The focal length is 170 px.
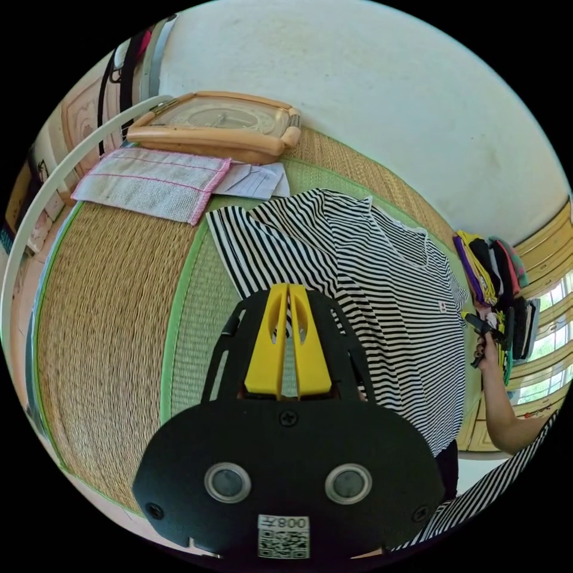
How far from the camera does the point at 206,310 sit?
223mm

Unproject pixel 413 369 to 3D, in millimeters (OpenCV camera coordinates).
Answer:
(307, 194, 323)

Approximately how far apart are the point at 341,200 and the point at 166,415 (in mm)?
559

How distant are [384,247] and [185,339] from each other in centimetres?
48.3

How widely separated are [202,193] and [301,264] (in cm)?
22.8

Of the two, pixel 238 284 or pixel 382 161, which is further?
pixel 382 161

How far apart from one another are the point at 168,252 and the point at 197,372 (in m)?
0.192

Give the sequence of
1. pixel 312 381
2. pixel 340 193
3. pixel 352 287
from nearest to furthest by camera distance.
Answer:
pixel 312 381
pixel 352 287
pixel 340 193

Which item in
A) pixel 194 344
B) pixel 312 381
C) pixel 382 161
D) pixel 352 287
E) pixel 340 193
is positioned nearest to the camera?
pixel 312 381

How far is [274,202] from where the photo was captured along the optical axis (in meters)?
0.313

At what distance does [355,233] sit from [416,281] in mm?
259

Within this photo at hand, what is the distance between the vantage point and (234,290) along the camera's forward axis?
9.73 inches

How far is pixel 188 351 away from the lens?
0.645ft

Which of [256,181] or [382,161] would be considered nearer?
[256,181]

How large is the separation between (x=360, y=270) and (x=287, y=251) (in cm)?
16.7

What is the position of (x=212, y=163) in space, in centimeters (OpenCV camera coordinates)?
(-17.3, -28.6, 28.6)

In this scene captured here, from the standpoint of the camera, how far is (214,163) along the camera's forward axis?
0.939 feet

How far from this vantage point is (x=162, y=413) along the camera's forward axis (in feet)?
0.502

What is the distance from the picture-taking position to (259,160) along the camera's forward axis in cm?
33.5

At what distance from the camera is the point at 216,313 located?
22.7 centimetres

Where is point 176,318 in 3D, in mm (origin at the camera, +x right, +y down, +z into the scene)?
(-161, 38, 204)

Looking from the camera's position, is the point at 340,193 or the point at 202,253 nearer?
the point at 202,253

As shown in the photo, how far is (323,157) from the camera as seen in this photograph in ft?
1.532
